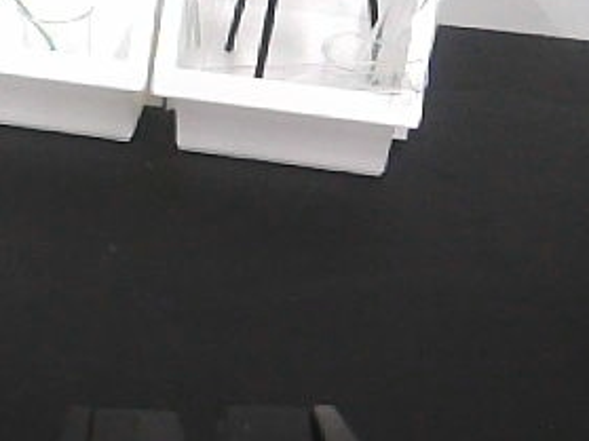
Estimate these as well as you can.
The 3D distance between pixel (x=131, y=51) and pixel (x=543, y=433) comes to 30.2 cm.
The range from the camera to pixel (x=334, y=239) is 59.2 cm.
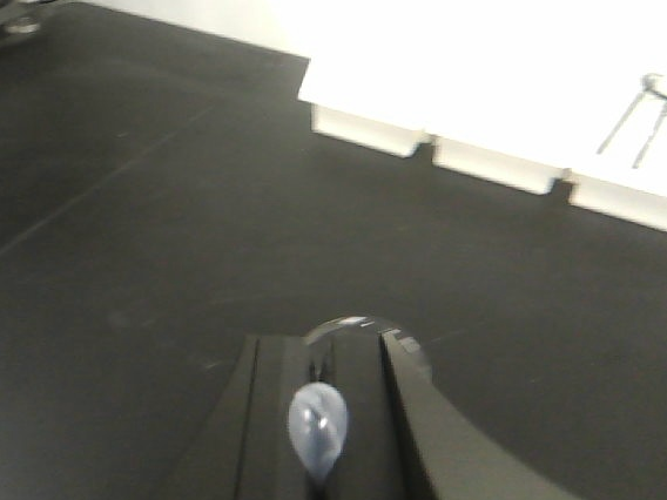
The 3D distance between pixel (x=139, y=142) and pixel (x=253, y=203) comes to 18.8 cm.
The range from the camera to pixel (x=509, y=140) is 62.0 cm.
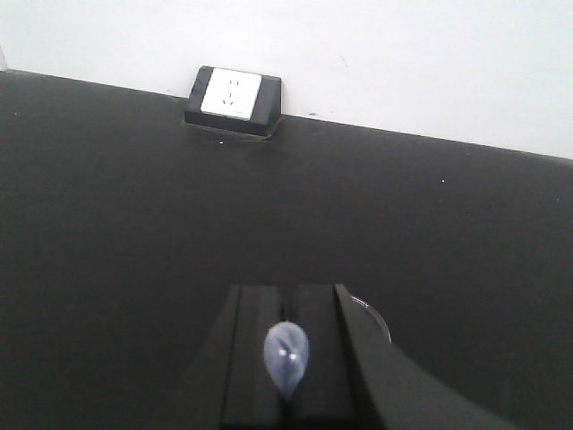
The 3D distance between pixel (x=396, y=296) and pixel (x=258, y=138) comes to 35.4 cm.
The range from the camera to pixel (x=258, y=138) is 70.6 cm.
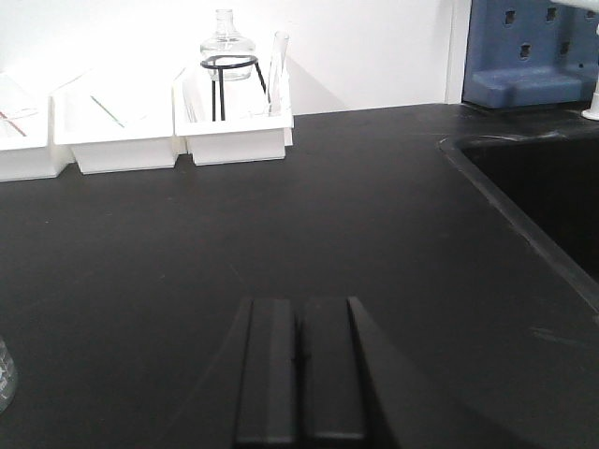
The 3D distance between pixel (x=394, y=143) and pixel (x=257, y=173) comes to 21.5 cm.
The range from the camera to pixel (x=452, y=434) is 6.4 cm.
